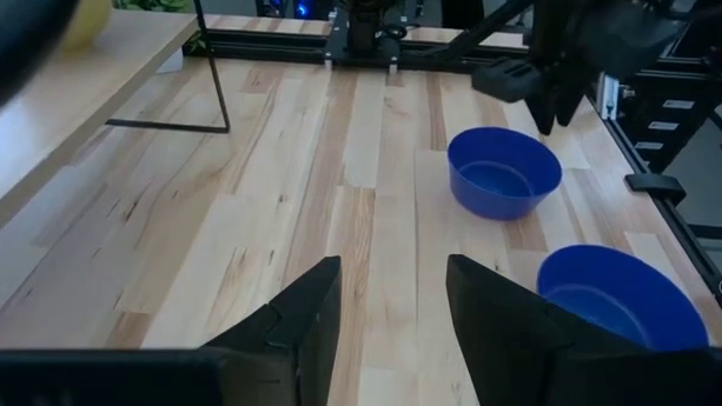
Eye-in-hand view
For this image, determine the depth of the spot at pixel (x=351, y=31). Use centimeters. The camera is 63.0 centimetres from the spot at pixel (x=351, y=31).
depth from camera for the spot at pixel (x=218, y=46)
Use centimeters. That's 67.5 centimetres.
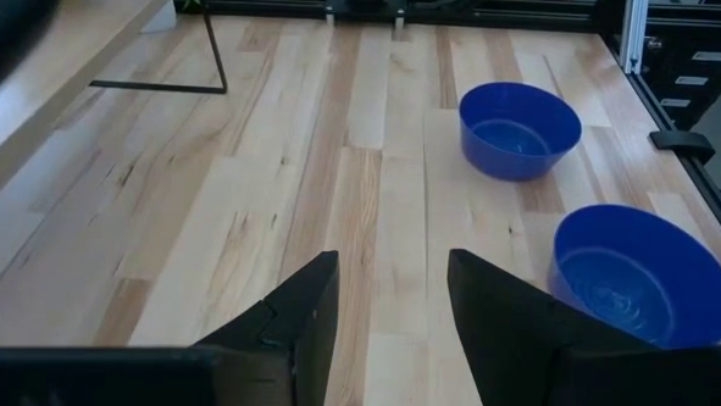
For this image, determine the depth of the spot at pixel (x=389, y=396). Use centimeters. The camera is 27.1 centimetres from the spot at pixel (x=389, y=396).
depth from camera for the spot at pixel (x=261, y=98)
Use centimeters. That's 49.8 centimetres.
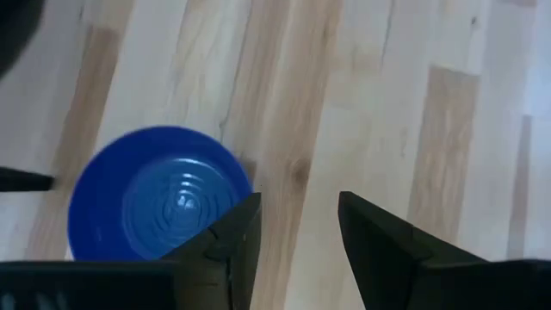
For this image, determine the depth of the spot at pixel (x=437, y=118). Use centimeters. The camera is 24.5 centimetres from the spot at pixel (x=437, y=118).
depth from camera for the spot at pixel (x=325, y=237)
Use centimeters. That's 23.0 centimetres.
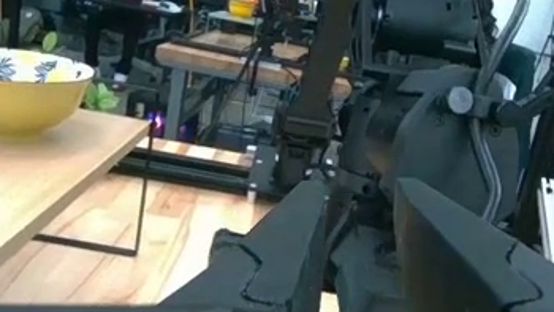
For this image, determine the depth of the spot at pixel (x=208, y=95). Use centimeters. The camera is 276.6 centimetres from the spot at pixel (x=208, y=95).
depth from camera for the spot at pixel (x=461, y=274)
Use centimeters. That's 7.1 centimetres.
